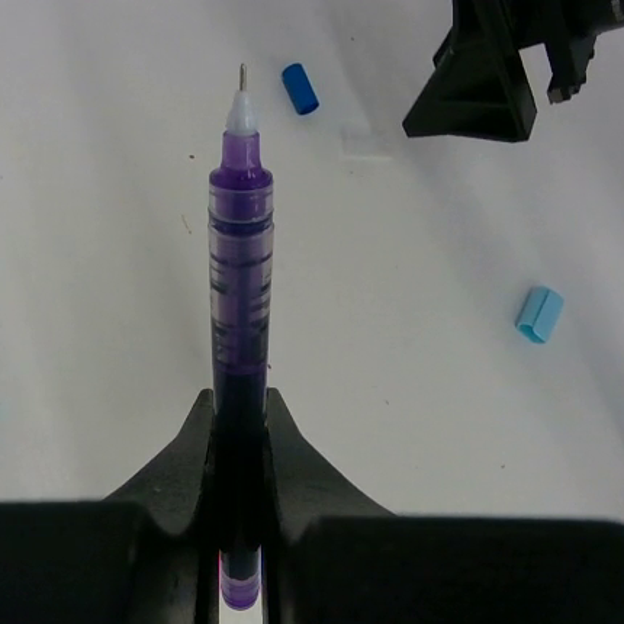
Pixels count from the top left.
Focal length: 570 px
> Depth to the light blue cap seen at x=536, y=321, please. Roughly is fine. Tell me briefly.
About 40cm.
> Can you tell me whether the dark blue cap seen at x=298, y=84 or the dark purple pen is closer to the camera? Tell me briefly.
Closer: the dark purple pen
